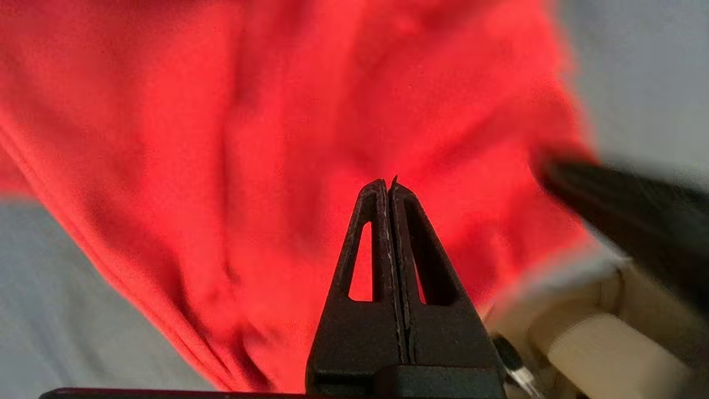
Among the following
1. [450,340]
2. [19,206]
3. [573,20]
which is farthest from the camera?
[573,20]

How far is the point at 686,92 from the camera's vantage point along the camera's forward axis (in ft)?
0.777

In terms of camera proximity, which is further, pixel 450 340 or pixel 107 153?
pixel 107 153

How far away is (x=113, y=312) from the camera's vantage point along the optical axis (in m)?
0.164

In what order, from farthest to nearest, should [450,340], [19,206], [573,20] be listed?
[573,20], [19,206], [450,340]

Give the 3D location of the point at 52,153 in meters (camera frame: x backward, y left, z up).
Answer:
(-0.133, 0.112, 0.019)

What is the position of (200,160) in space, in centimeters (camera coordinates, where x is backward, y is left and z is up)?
(-15.0, 6.4, 1.8)

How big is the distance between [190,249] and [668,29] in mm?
299

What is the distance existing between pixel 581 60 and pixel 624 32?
0.107 ft

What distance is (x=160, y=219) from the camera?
153mm

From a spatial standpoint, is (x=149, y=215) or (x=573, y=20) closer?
(x=149, y=215)

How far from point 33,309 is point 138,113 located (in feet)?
0.312

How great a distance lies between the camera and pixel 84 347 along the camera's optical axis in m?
0.166

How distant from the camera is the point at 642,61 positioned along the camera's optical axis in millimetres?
220

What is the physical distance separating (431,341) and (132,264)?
0.137 metres

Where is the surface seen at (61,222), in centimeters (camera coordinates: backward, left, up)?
(-14.1, 11.5, -0.7)

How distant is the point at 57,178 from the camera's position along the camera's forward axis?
0.446 feet

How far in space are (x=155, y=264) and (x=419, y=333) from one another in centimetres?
12.9

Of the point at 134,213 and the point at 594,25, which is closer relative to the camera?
the point at 134,213

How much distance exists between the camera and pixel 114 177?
5.65 inches

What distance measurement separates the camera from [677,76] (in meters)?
0.230

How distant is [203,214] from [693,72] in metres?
0.310

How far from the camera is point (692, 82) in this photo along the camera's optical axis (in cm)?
23.5
